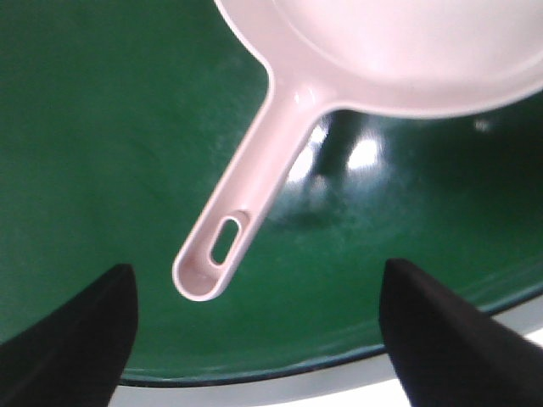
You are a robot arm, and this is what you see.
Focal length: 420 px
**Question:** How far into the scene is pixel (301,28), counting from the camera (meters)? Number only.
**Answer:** 0.24

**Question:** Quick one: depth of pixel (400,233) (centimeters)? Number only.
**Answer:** 26

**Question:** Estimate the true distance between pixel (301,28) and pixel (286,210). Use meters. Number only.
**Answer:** 0.12

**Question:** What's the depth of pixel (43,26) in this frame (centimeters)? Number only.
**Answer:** 36

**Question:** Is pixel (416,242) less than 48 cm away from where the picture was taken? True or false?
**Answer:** True

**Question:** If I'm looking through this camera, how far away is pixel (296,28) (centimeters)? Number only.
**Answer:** 25

